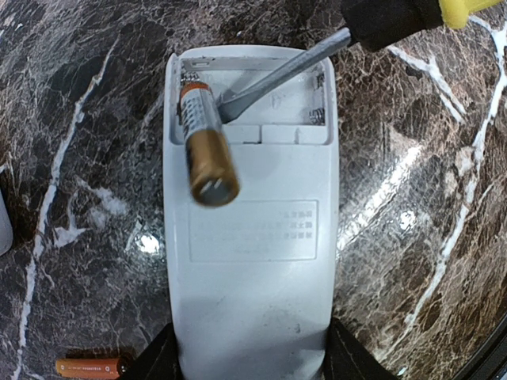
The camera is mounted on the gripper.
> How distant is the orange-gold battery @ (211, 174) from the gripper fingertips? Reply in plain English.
The Euclidean distance from the gripper fingertips to the orange-gold battery @ (211, 174) is 7.0 centimetres.
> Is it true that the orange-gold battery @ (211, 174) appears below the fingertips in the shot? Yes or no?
No.
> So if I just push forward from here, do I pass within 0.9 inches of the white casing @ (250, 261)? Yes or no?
No.
